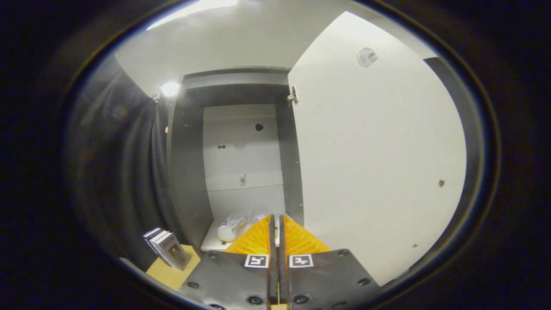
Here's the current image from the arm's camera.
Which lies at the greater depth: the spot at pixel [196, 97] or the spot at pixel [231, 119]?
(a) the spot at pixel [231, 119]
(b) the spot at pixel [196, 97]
a
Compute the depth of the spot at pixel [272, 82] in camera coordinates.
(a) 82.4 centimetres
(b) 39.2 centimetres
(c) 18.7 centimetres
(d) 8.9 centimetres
b
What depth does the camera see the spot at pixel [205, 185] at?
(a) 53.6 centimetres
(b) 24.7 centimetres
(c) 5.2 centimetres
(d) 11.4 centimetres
a
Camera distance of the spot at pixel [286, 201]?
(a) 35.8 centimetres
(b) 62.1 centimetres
b
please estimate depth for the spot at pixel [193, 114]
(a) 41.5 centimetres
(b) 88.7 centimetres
a
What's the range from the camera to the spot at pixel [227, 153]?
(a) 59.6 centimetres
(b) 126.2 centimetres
a
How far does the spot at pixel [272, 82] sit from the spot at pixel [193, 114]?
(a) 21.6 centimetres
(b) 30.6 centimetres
b
